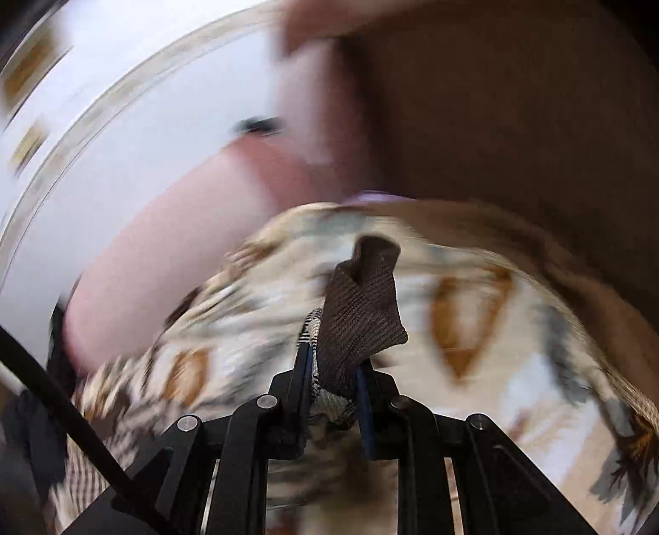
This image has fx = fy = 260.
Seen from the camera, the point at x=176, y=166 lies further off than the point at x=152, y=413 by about 12.9 inches.
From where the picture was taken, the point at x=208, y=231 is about 18.8 inches away.
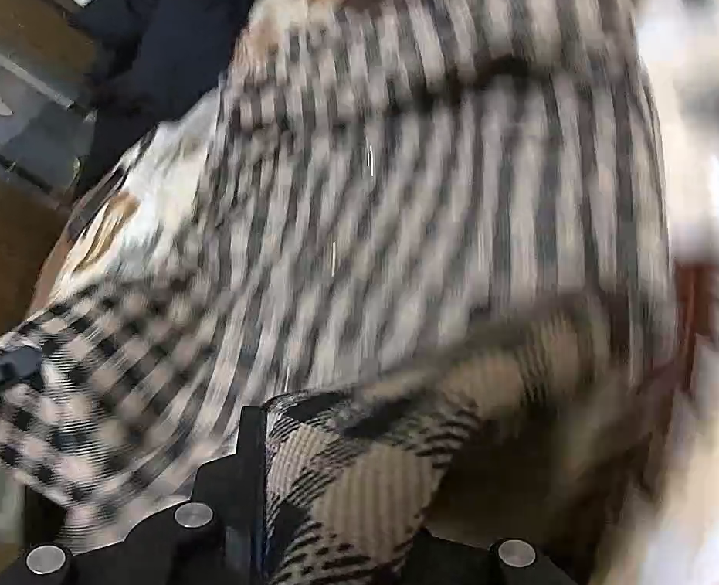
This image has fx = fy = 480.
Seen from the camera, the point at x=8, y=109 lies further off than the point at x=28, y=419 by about 28.1 inches.
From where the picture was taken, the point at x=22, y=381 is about 9.4 inches away.
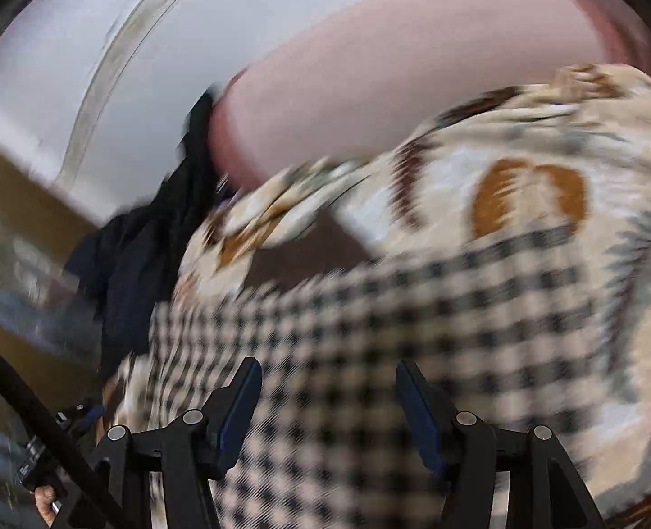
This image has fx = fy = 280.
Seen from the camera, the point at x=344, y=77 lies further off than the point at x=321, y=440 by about 6.0 inches.
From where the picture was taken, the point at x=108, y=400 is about 19.8 inches away.
